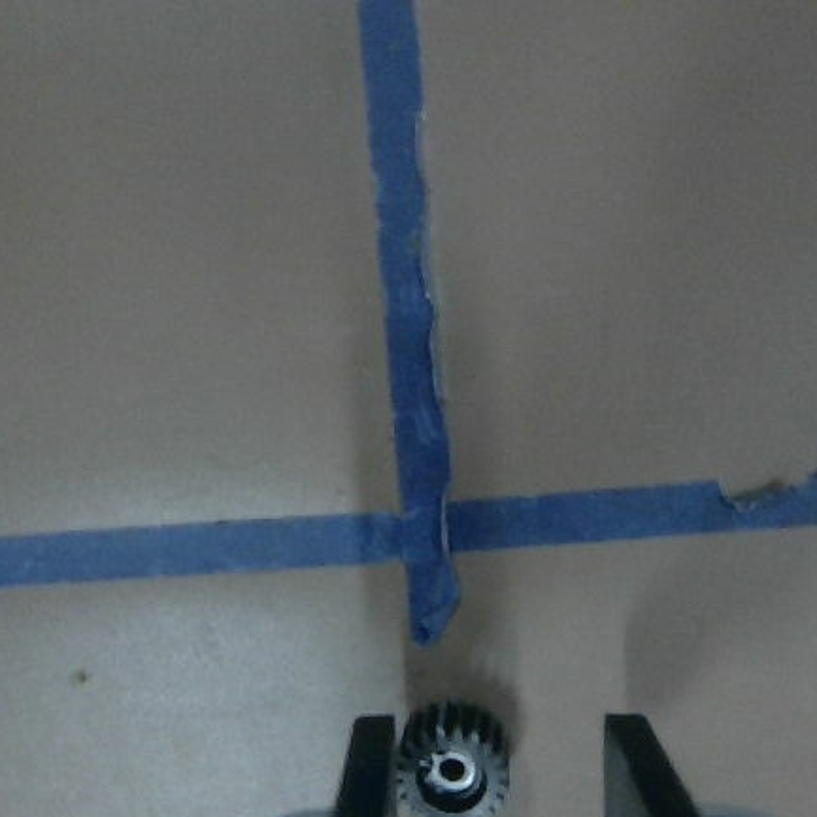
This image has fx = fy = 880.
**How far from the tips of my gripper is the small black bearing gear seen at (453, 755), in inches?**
0.4 in

